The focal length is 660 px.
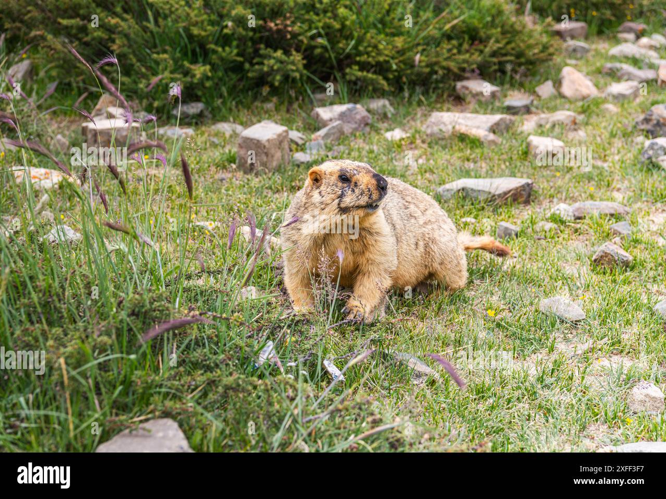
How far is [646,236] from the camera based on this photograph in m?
6.00

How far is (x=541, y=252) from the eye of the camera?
228 inches

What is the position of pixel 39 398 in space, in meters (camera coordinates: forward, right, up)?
(2.76, -1.23, -0.63)

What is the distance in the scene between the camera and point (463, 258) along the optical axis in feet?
17.3

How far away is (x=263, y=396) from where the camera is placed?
311 centimetres

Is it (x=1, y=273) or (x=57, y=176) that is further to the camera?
(x=57, y=176)

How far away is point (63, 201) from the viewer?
6077 mm

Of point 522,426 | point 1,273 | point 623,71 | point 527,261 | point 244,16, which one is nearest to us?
point 1,273

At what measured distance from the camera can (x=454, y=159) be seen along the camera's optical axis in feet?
24.5

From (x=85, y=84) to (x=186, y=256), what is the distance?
208 inches

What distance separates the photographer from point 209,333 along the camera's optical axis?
3.32m

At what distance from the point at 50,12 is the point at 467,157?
564cm

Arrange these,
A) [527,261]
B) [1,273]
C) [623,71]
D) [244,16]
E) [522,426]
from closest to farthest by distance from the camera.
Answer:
[1,273] < [522,426] < [527,261] < [244,16] < [623,71]

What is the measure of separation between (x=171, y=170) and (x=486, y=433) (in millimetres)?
3706

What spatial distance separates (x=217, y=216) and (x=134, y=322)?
9.59ft

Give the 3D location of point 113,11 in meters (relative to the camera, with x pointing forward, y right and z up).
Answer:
(8.43, -2.83, 3.06)

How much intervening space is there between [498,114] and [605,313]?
456 centimetres

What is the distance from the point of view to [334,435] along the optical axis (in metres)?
3.03

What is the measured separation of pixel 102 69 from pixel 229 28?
1.76 metres

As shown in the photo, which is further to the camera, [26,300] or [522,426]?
[522,426]

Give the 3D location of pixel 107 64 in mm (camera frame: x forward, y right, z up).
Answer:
(8209, -2822, 2321)

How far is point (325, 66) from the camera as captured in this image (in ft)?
28.3

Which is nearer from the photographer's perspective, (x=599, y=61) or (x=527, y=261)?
(x=527, y=261)
